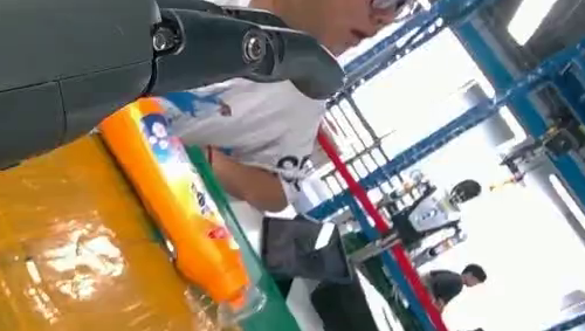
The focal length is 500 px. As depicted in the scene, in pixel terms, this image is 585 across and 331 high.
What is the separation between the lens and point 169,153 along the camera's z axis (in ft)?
1.805

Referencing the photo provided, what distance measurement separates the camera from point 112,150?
54.3 centimetres

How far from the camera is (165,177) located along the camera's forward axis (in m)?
0.533

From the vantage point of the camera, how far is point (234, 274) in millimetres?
542

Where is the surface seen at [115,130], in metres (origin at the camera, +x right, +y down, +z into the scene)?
(-0.196, -0.039, 0.537)

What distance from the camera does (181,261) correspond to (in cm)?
52.9

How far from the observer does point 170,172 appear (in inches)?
21.23

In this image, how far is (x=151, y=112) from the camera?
567mm

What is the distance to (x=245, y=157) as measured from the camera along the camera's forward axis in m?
0.999
